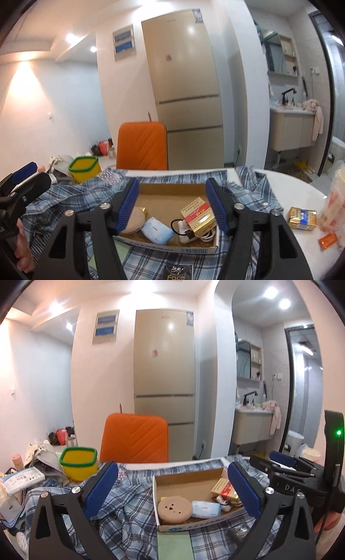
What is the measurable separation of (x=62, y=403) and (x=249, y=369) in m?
3.848

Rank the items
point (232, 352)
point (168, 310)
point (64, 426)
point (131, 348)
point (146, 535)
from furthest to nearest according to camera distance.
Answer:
point (64, 426), point (131, 348), point (232, 352), point (168, 310), point (146, 535)

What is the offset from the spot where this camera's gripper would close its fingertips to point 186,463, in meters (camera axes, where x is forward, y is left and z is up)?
(0.393, -0.061, -0.128)

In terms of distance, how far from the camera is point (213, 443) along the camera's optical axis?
4.463ft

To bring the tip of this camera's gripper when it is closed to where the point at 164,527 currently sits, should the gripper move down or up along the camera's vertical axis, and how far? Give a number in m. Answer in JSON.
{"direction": "down", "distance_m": 0.177}

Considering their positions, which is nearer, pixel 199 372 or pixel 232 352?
pixel 232 352

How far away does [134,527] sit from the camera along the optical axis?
213 millimetres

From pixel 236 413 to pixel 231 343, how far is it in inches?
31.38

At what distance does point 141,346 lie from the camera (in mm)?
921

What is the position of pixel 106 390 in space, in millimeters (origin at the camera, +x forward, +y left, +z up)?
(1420, 775, 403)

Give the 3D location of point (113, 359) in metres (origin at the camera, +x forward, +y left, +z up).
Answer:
(1.336, 0.684, 0.763)

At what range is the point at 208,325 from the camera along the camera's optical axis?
1.172 m

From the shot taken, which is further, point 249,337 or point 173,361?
point 249,337

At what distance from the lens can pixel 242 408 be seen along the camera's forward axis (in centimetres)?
140.9

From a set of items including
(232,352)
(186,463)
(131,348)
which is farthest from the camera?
(131,348)

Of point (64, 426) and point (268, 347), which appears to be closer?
point (268, 347)

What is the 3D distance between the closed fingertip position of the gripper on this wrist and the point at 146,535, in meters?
0.218

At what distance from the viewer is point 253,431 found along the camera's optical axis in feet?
4.685

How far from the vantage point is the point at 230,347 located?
43.70 inches

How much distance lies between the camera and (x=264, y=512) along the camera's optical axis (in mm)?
44

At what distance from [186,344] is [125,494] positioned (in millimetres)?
1125

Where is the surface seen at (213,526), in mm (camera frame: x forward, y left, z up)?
(234, -99, -245)

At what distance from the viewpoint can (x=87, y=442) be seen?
1542 mm

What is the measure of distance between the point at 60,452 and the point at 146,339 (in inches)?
92.56

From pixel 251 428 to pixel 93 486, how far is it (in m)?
1.676

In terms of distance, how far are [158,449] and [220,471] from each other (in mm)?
267

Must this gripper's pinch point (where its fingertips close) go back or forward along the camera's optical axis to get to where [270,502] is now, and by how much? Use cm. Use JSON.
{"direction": "back", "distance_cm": 8.2}
